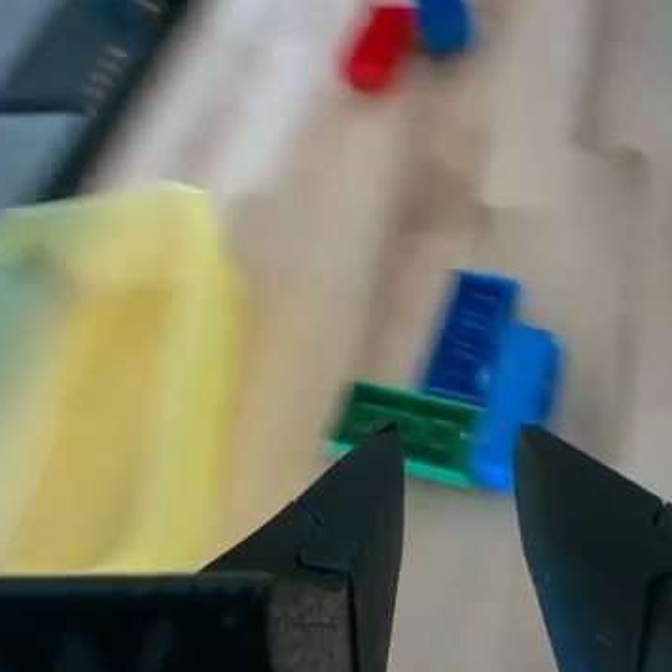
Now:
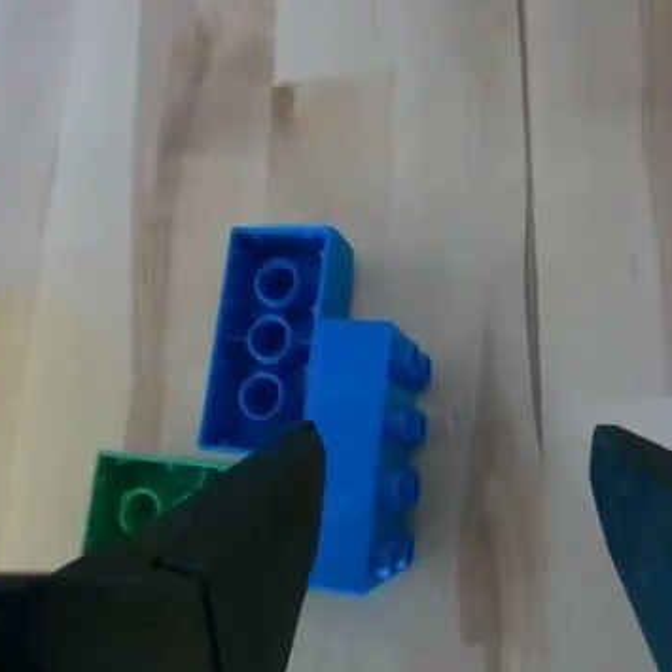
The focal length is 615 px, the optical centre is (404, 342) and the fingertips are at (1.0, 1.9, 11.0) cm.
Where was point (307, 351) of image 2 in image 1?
[493, 346]
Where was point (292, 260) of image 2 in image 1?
[491, 296]
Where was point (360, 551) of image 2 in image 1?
[496, 466]
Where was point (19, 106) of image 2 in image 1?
[305, 184]
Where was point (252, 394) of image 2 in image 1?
[455, 364]
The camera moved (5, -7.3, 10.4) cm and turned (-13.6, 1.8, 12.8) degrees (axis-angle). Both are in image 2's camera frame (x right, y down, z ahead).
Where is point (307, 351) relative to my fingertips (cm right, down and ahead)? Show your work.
Match in image 1: (493, 346)
Lens distortion: small
With the camera's turn undone = (493, 346) rotated by (13.6, -1.8, -12.8) degrees = (458, 180)
Disparity in y = 180 − 351 = -171 px
Pixels from centre = 180 − 342 = -162 px
Depth = (focal length × move down − pixels from centre × move ahead) / disparity = (615 × (-7.3) − (-162) × 10.4) / (-171) = (-4489.5 − (-1684.8)) / (-171) = -2804.7 / (-171) = 16.4 cm
Right of the camera = (x − centre x) × depth / focal length = (307 − 404) × 16.4 / 615 = -2.6 cm
Down from the camera = (y − centre y) × depth / focal length = (351 − 342) × 16.4 / 615 = 0.2 cm
Offset = (right, down, depth) − fingertips = (-2.6, 0.2, 16.4) − (1.0, 1.9, 11.0) = (-3.6, -1.7, 5.4) cm
Between the fingers? no
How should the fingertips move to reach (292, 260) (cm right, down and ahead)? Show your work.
Match in image 1: (491, 296)
Lens distortion: small
With the camera's turn undone = (491, 296) rotated by (13.6, -1.8, -12.8) degrees = (446, 128)
Disparity in x = 446 − 292 = 154 px
Pixels from centre = 446 − 404 = 42 px
Depth = (focal length × move right − pixels from centre × move ahead) / disparity = (615 × 5 − 42 × 10.4) / 154 = (3075 − 436.8) / 154 = 2638.2 / 154 = 17.1 cm
Right of the camera = (x − centre x) × depth / focal length = (292 − 404) × 17.1 / 615 = -3.1 cm
Down from the camera = (y − centre y) × depth / focal length = (260 − 342) × 17.1 / 615 = -2.3 cm
Offset = (right, down, depth) − fingertips = (-3.1, -2.3, 17.1) − (1.0, 1.9, 11.0) = (-4.1, -4.2, 6.1) cm
Between the fingers? no
